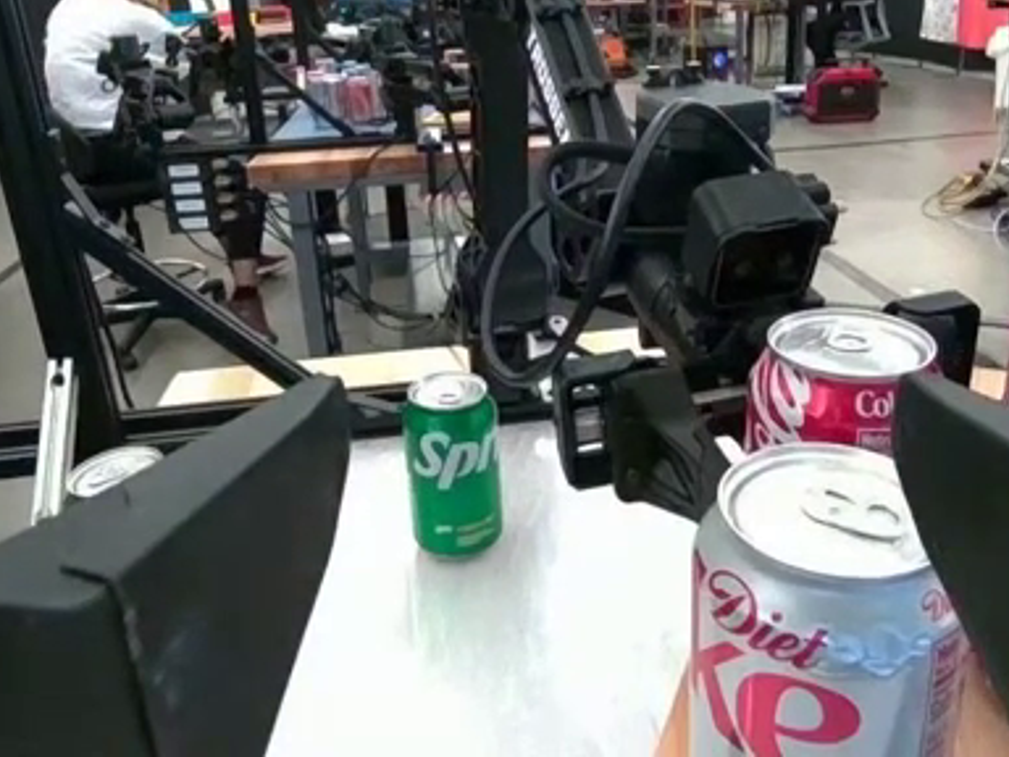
Question: Please, the length of the green can @ (453, 411) (cm)? No need to be exact. Leave out the unit.
Answer: 13

Question: Camera distance of the green can @ (453, 411) (cm)? No need to be exact. Leave out the unit.
Answer: 57

Question: Grasp planning: width of the green can @ (453, 411) (cm)? No need to be exact. Leave out the unit.
Answer: 6

